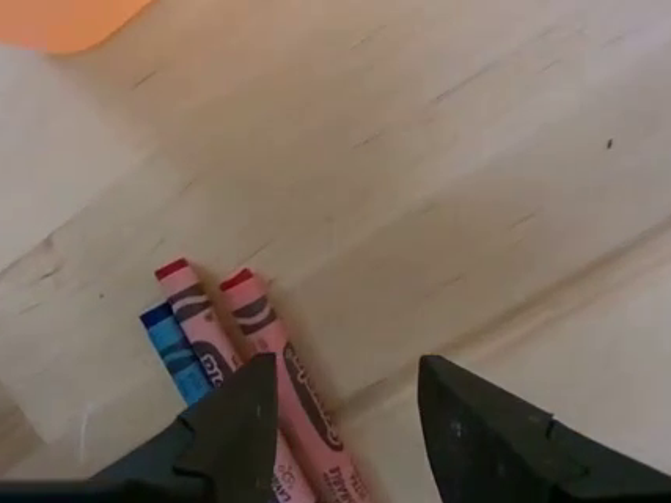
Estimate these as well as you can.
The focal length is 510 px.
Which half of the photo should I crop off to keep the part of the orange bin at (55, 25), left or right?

Right

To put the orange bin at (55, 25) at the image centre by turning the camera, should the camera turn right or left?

Left

